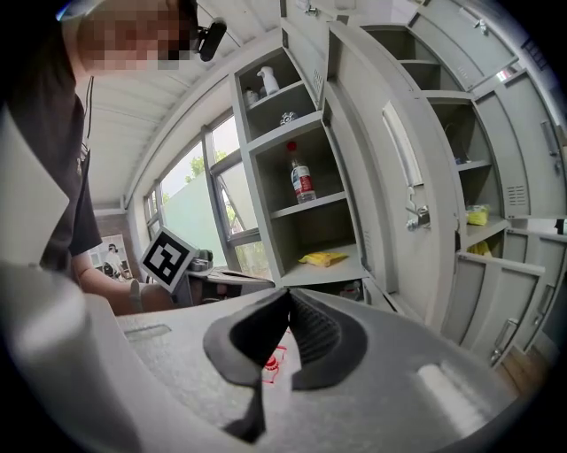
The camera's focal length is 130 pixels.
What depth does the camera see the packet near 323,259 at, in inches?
approx. 15.7 inches

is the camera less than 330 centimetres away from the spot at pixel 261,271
yes

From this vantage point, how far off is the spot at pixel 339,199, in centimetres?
approx. 37.9 centimetres

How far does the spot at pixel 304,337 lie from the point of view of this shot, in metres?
approx. 0.081 metres

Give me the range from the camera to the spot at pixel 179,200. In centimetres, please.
approx. 180.7 centimetres

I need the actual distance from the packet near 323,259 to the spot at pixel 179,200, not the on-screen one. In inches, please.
approx. 93.5 inches

